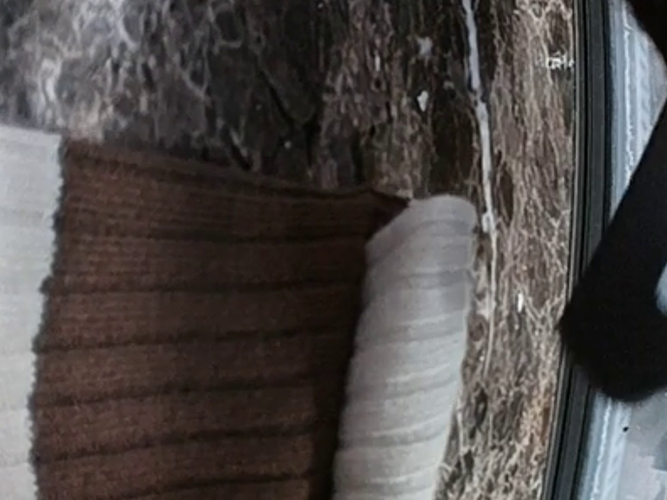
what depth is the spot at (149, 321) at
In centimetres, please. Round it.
7 cm
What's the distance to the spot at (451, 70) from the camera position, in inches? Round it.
5 in
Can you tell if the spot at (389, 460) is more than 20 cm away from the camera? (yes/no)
no
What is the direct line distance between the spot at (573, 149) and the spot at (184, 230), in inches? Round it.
6 in
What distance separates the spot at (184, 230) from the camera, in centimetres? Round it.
7 cm
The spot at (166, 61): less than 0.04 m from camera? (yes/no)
no
